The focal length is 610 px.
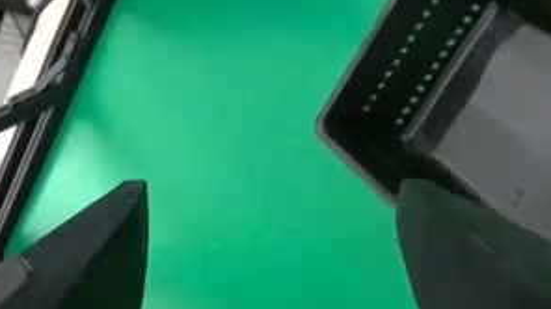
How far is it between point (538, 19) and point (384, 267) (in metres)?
0.150

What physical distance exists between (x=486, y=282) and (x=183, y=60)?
45.4 cm

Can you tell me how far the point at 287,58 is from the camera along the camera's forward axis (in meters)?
0.423

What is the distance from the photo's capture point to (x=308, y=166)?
15.53 inches

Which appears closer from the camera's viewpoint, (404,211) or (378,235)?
(404,211)

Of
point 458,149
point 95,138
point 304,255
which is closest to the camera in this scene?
point 458,149

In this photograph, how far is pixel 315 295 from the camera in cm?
37.6

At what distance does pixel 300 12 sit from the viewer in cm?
42.1

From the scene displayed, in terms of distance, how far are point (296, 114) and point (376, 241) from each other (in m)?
0.103

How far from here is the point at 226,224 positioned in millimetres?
441

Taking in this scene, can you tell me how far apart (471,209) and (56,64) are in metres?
0.615

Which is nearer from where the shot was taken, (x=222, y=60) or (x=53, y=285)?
(x=53, y=285)

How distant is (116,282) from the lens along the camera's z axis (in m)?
0.083

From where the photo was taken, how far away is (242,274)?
42.1 centimetres

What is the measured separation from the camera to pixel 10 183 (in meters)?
0.718

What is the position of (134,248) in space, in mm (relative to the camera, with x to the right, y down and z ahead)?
(-21, 14, 91)

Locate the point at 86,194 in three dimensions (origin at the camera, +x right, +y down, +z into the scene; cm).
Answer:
(-19.0, 4.0, 59.4)

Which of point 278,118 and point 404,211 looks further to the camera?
point 278,118

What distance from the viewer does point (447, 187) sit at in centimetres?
30.7

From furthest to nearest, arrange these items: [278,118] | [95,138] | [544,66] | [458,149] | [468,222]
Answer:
[95,138] → [278,118] → [458,149] → [544,66] → [468,222]

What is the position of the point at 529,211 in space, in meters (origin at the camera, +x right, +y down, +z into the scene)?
(0.115, 0.025, 0.290)

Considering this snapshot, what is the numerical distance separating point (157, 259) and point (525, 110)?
1.014ft
